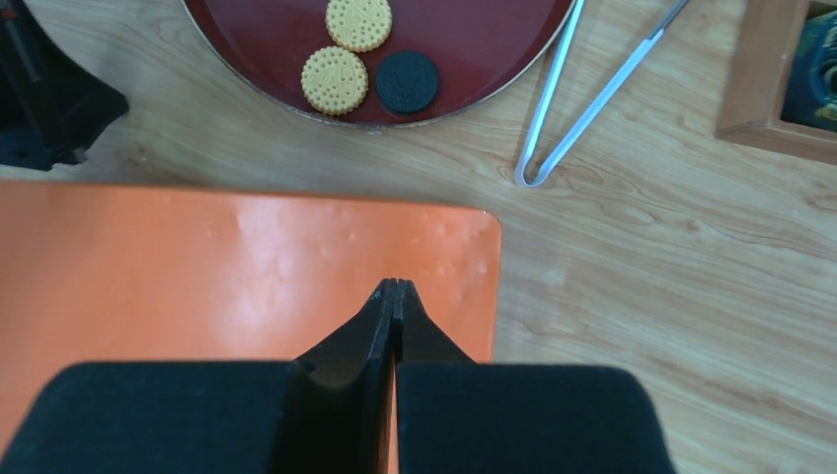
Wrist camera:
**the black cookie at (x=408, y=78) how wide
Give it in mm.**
44 millimetres

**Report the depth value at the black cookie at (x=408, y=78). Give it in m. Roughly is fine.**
0.31 metres

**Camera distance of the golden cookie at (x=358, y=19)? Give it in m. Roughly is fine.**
0.31 metres

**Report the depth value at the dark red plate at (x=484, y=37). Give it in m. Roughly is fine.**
0.32 metres

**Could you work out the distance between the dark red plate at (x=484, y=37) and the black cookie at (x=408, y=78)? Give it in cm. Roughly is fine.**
7 centimetres

